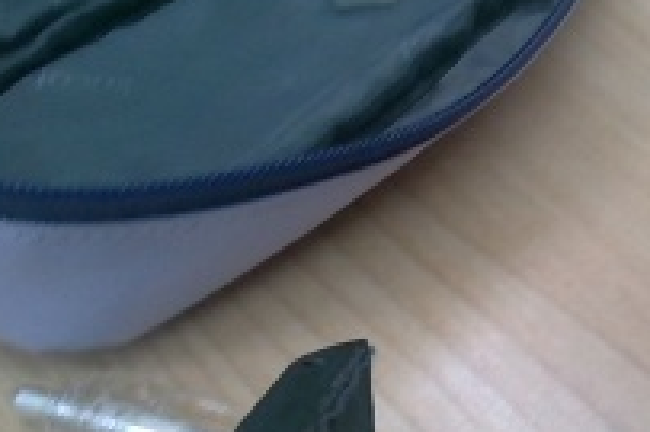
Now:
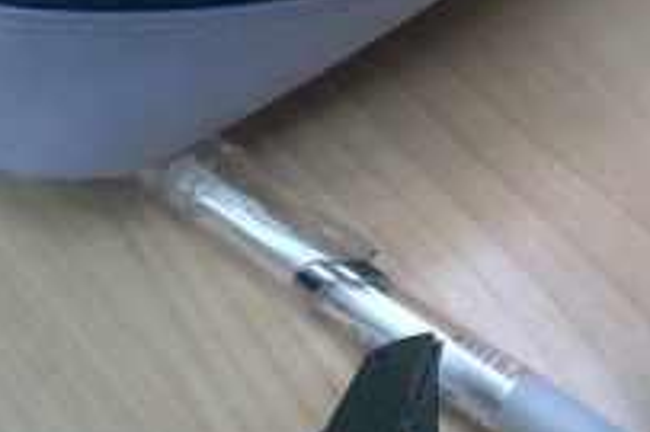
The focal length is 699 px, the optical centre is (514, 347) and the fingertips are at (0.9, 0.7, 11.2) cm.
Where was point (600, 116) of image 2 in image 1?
[549, 230]
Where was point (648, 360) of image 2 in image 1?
out of view
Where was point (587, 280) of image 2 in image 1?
[547, 387]
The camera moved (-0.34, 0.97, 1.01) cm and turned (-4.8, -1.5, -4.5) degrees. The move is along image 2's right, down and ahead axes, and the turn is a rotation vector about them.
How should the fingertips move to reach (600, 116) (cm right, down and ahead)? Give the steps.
In image 1: (549, 230)
Lens distortion: small
Corrected for the turn = (549, 230) rotated by (4.8, 1.5, 4.5) degrees = (580, 173)
Disparity in y = 173 − 116 = 57 px
Pixels from centre = 173 − 347 = -174 px
Depth = (focal length × move down − pixels from centre × move ahead) ÷ disparity = (699 × 0.97 − (-174) × 1.01) ÷ 57 = (678.03 − (-175.74)) ÷ 57 = 853.77 ÷ 57 = 15.0 cm
Right of the camera = (x − centre x) × depth ÷ focal length = (600 − 514) × 15.0 ÷ 699 = 1.8 cm
Down from the camera = (y − centre y) × depth ÷ focal length = (116 − 347) × 15.0 ÷ 699 = -5.0 cm
Offset = (right, down, depth) − fingertips = (1.8, -5.0, 15.0) − (0.9, 0.7, 11.2) = (0.9, -5.7, 3.8) cm
If I closed now, would that point be between the fingertips? no
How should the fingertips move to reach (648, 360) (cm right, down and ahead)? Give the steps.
In image 1: out of view, so can't triangulate
Estimated depth ≈ 12.1 cm
Right of the camera = (x − centre x) × depth ÷ focal length = (648 − 514) × 12.1 ÷ 699 = 2.3 cm
Down from the camera = (y − centre y) × depth ÷ focal length = (360 − 347) × 12.1 ÷ 699 = 0.2 cm
Offset = (right, down, depth) − fingertips = (2.3, 0.2, 12.1) − (0.9, 0.7, 11.2) = (1.4, -0.5, 0.9) cm
If I closed now, would that point be between the fingertips? maybe
